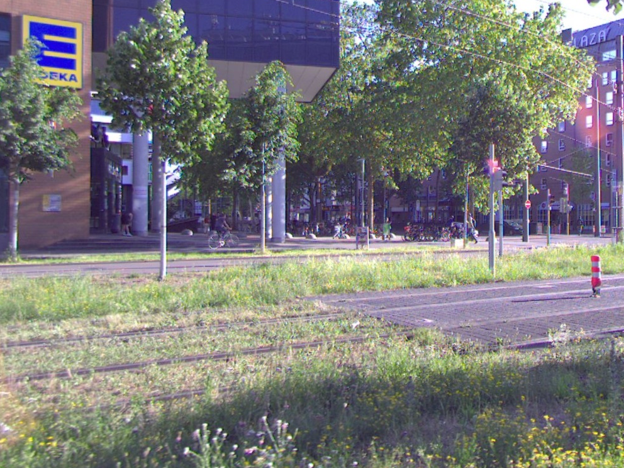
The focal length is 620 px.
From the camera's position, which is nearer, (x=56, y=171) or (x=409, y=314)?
(x=409, y=314)

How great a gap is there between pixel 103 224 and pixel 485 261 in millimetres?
25450

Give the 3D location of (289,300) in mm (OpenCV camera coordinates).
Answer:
(-394, 1175, 11727)

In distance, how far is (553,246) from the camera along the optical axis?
2367 centimetres

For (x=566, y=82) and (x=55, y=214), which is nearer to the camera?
(x=55, y=214)

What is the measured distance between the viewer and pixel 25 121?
22767 millimetres

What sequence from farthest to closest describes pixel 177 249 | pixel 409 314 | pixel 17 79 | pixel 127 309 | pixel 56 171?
pixel 56 171
pixel 177 249
pixel 17 79
pixel 127 309
pixel 409 314

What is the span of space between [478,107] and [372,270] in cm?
822

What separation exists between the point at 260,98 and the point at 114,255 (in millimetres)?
8708

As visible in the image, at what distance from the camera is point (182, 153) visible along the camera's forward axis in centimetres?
1442

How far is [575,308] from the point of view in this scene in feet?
33.6

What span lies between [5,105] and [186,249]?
28.0ft

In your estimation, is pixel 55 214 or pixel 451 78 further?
pixel 451 78

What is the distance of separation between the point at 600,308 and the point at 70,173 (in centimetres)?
2674

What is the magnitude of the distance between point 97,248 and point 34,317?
18031mm

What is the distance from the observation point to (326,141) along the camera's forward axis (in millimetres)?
52827

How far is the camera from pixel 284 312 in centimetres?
1032

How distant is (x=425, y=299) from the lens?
11.6m

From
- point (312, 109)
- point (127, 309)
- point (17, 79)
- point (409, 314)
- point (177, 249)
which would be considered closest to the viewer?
point (409, 314)

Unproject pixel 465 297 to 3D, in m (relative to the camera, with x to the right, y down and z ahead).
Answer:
(2.95, 1.18, 11.64)

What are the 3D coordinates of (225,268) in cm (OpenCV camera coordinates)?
(-206, 80, 1563)

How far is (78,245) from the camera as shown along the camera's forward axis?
3001 cm

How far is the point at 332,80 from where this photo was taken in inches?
1915
